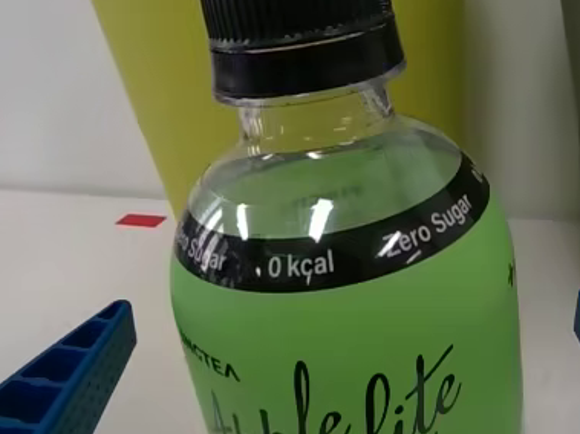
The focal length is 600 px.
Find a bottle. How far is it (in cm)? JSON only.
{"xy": [349, 335], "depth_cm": 8.1}
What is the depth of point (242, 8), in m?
0.083
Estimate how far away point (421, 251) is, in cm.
8.4
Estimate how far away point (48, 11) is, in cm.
50.0
